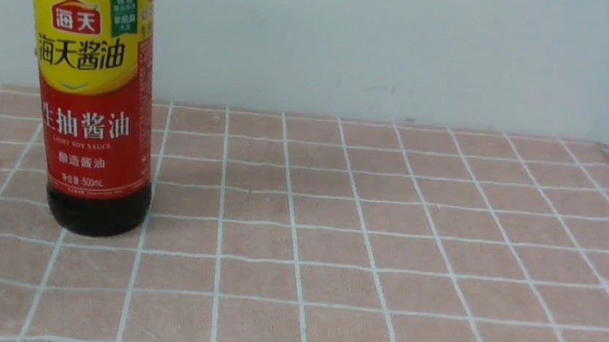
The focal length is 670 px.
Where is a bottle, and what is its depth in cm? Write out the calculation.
Location: (93, 97)
Opposite edges: (40, 93), (151, 93)
Span in the image = 151 − 40 = 111 px
Actual span ≈ 5.9 cm
Depth = focal length × actual span ÷ span in the image = 670 × 5.9 ÷ 111 = 35.6 cm
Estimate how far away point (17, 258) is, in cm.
39.9
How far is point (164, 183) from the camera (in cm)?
48.6
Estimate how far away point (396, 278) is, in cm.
42.3
